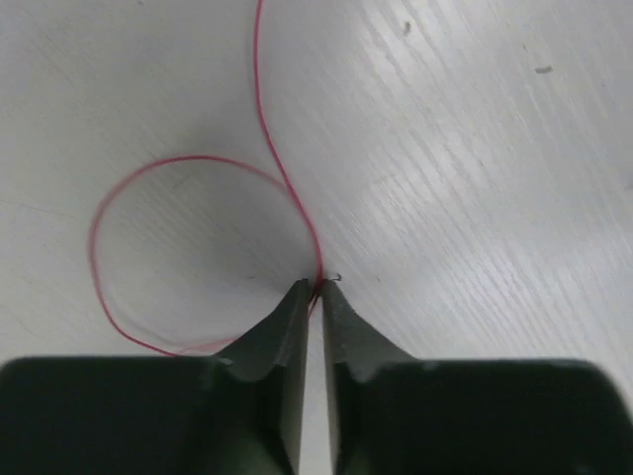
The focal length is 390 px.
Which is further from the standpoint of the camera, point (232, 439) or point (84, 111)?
point (84, 111)

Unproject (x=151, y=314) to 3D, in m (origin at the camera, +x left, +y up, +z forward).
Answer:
(0.067, -0.028, 0.155)

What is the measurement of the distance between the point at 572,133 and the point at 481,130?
2.9 cm

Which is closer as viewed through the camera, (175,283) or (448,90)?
(448,90)

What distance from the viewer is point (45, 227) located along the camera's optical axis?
0.447 feet

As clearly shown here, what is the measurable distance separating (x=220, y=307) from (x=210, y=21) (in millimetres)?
99

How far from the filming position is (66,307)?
153mm

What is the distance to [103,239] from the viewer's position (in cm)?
13.9

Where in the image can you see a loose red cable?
(297, 199)

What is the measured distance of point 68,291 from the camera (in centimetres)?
14.9

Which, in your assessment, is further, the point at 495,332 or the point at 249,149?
the point at 495,332

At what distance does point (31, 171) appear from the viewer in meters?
0.13

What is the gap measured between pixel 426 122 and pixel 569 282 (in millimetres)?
88

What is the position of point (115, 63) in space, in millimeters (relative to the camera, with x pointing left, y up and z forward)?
(59, 52, 112)

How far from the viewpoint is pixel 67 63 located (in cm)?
11.1

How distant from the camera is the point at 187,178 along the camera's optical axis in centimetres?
12.8

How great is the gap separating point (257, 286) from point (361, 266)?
0.132ft

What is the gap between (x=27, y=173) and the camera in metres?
0.13
